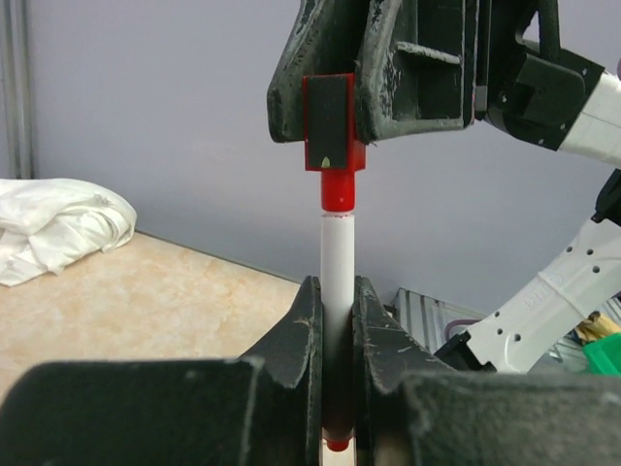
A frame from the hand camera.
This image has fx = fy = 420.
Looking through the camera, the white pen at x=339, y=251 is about 4.5 in away.
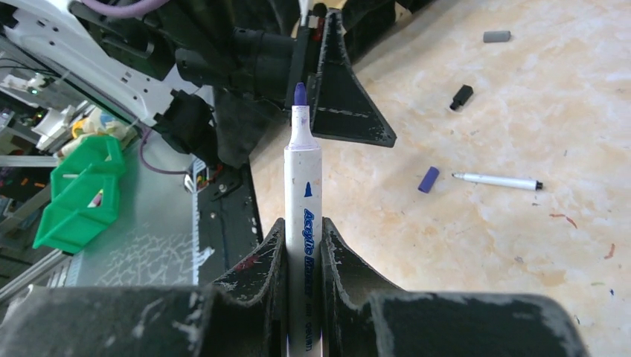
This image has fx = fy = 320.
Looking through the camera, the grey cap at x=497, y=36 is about 16.3 in away.
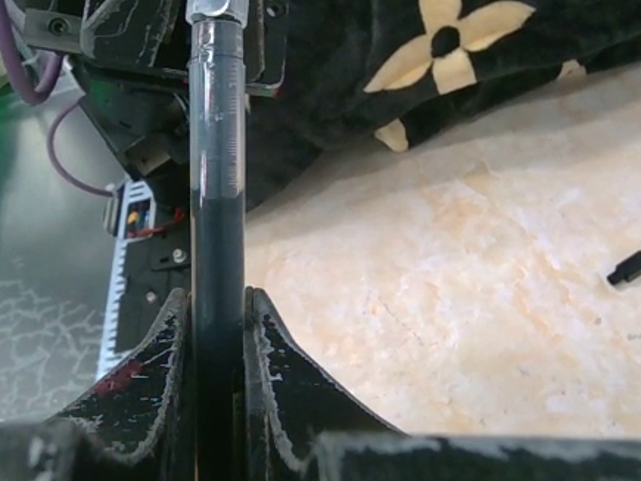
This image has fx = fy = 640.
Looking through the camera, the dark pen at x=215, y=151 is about 4.3 in away.
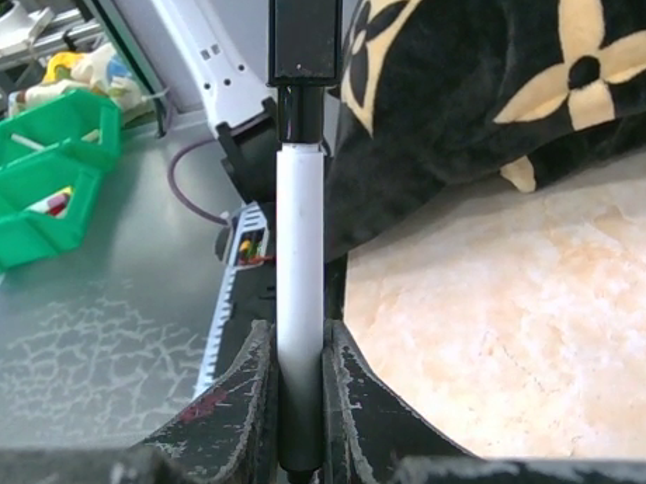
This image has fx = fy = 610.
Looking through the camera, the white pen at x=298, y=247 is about 4.6 in away.
